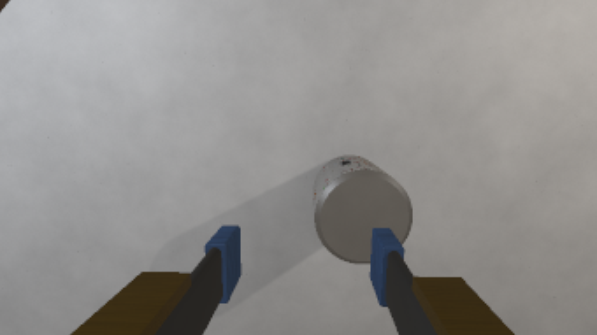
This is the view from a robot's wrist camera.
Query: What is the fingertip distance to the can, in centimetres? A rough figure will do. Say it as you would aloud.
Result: Nine centimetres
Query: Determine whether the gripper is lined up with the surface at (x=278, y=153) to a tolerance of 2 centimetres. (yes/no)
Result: No
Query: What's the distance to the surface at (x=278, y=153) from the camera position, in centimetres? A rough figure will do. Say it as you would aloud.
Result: Thirty-five centimetres
